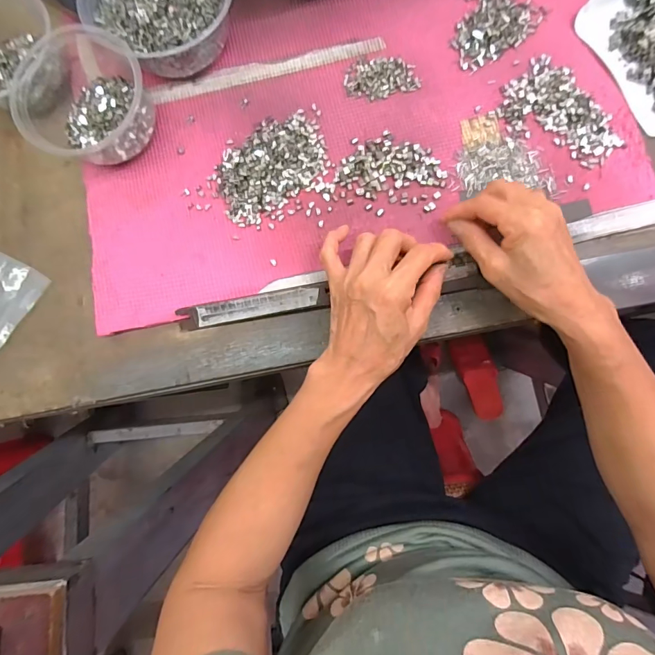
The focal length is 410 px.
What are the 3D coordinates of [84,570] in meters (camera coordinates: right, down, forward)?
(-0.253, 0.252, 0.455)

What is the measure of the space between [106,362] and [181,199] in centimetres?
16.8

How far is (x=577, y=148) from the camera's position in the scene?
1.187 feet

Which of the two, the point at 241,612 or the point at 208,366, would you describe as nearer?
the point at 241,612

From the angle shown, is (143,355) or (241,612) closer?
(241,612)

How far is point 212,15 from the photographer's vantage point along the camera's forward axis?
1.156 feet

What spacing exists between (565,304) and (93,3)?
0.475 meters

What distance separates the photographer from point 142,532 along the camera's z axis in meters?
0.561

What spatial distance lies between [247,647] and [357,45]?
0.512 meters

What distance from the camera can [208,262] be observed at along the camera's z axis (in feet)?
1.262

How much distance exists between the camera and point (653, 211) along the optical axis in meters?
0.351

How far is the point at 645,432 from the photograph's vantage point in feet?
0.971

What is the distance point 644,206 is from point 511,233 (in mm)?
166

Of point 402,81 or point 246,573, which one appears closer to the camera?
point 246,573

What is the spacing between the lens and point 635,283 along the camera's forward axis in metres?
0.354

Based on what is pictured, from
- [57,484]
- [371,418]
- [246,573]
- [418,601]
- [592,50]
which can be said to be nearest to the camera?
[418,601]

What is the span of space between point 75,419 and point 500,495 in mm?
1038

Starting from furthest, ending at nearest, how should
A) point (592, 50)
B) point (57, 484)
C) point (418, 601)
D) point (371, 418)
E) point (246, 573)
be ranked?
1. point (57, 484)
2. point (371, 418)
3. point (592, 50)
4. point (246, 573)
5. point (418, 601)

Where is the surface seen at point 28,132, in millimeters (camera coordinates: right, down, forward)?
(-255, -167, 350)

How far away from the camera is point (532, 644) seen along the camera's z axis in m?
0.251

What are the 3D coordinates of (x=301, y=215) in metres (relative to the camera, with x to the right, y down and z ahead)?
(-0.023, -0.106, 0.380)

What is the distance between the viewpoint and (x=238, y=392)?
108.8cm

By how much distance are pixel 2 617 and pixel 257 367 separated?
0.334 m
